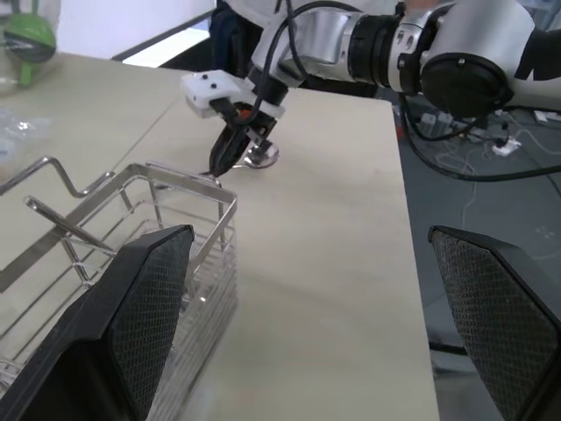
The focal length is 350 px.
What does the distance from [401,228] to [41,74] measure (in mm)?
687

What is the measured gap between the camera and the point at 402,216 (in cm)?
43.5

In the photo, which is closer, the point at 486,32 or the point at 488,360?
the point at 488,360

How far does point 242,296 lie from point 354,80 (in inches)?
9.09

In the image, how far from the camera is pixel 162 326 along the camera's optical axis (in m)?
0.078

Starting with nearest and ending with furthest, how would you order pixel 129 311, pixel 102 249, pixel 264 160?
pixel 129 311, pixel 102 249, pixel 264 160

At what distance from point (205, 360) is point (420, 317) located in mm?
200

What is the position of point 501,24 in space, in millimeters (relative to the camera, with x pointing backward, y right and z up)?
(-237, 154, 130)

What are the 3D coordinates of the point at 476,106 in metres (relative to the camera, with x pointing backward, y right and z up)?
(-0.262, 0.150, 0.081)

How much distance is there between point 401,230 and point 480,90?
7.89 inches

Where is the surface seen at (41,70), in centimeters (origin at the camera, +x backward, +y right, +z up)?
(-63.1, -43.9, 26.1)

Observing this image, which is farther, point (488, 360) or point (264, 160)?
point (264, 160)

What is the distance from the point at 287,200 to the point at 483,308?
0.361m

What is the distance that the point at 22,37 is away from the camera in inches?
22.14

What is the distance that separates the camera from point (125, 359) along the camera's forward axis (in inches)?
2.43

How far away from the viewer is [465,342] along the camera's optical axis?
0.280 ft

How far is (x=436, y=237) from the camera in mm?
101

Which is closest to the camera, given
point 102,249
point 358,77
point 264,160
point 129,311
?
point 129,311

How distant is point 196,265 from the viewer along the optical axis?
20.1cm

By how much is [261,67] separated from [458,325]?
32.6 cm

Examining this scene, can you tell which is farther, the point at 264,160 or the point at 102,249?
the point at 264,160

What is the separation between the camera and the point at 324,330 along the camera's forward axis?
310 millimetres

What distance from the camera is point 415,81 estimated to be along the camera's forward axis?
289 millimetres
